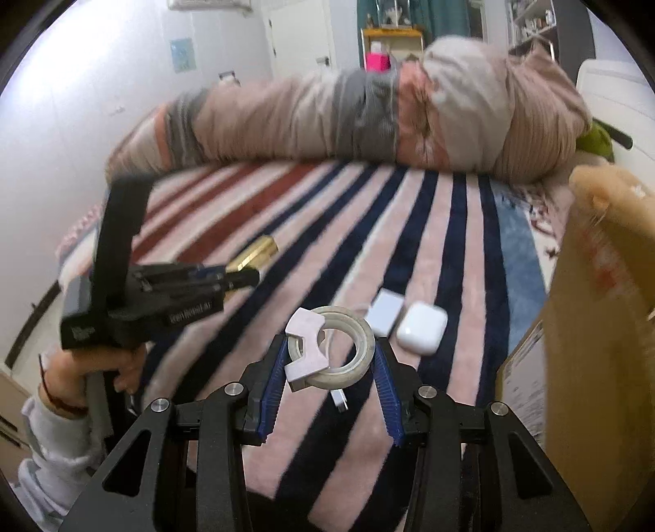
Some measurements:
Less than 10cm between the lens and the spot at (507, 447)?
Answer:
Yes.
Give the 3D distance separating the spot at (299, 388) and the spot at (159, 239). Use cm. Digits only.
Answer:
44.4
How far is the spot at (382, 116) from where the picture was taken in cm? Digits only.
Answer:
45.8
